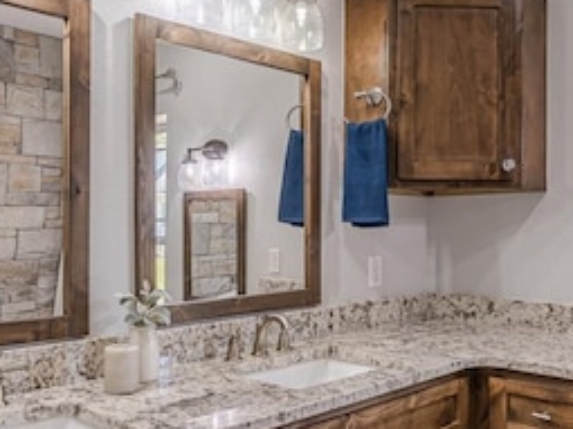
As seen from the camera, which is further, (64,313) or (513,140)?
(513,140)

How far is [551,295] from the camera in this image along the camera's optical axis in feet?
8.61

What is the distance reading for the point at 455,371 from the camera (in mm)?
2067

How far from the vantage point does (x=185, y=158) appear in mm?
2105

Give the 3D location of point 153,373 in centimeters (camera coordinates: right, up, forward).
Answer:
(-34, -42, 180)

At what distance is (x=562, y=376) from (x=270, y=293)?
38.2 inches

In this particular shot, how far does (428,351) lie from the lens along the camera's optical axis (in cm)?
221

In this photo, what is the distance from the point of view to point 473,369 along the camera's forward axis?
7.04ft

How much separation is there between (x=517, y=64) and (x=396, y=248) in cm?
88

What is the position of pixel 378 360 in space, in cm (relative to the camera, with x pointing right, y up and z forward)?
(29, -45, 210)

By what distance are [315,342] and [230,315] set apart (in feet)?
1.18

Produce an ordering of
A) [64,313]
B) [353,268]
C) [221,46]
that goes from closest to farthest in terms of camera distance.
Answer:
[64,313] → [221,46] → [353,268]

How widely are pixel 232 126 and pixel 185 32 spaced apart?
13.5 inches

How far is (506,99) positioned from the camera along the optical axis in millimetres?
2447

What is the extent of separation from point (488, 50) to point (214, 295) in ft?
4.27

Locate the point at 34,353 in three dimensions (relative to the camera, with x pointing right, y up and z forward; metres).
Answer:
(-0.62, -0.35, 1.74)

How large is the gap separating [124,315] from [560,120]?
5.87 feet

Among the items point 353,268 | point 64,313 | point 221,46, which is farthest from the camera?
point 353,268

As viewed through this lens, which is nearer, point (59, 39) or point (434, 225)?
point (59, 39)

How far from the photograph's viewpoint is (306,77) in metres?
2.50

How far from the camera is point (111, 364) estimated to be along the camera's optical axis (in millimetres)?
1699

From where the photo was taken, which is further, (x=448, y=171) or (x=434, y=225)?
(x=434, y=225)

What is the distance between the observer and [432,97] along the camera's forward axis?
8.12 feet
